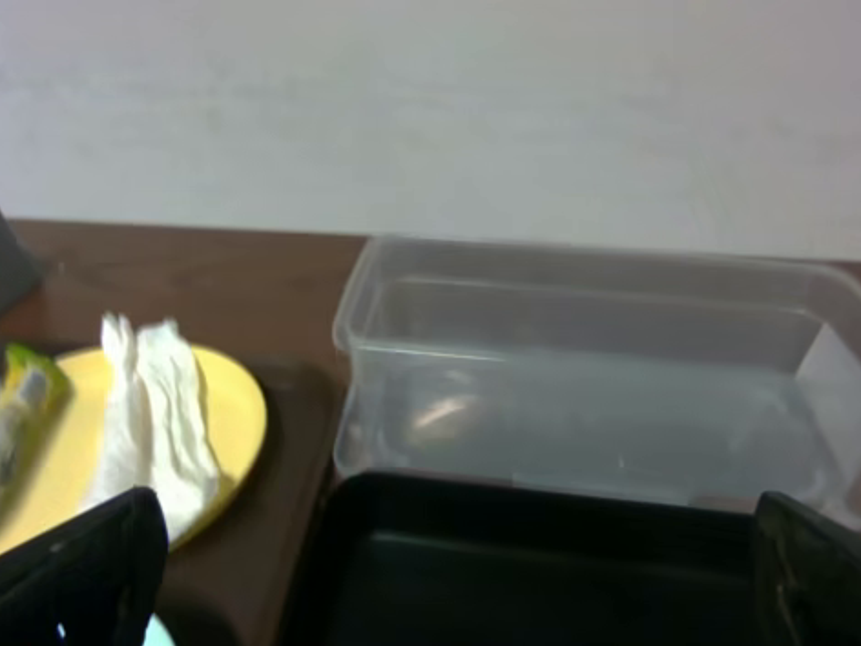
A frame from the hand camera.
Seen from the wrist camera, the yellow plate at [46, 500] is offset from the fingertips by 0.226 metres to the left.
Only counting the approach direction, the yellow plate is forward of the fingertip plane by 0.184 metres.
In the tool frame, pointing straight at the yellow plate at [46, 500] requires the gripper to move down.
